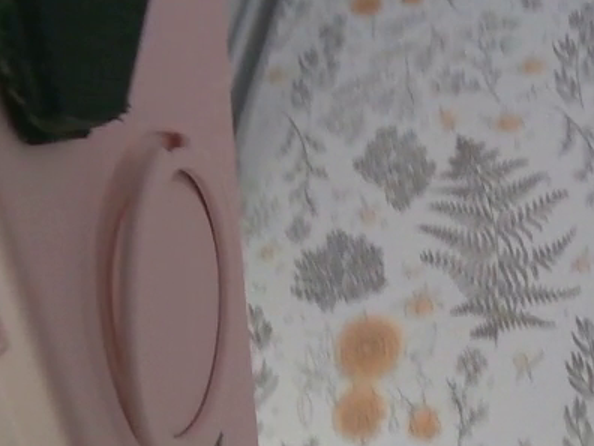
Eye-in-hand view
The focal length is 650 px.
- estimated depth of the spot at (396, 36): 52.6cm.
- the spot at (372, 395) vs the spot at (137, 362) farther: The spot at (372, 395).
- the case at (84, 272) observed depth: 8.0cm.
